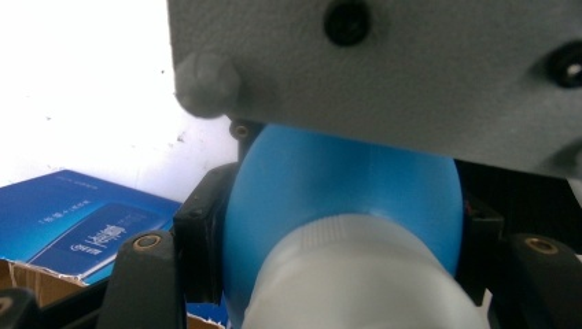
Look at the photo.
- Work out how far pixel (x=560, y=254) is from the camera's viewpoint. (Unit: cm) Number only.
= 6.3
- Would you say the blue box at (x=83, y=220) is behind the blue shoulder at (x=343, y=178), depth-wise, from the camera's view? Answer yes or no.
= yes
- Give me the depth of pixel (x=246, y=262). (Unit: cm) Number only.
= 7.1
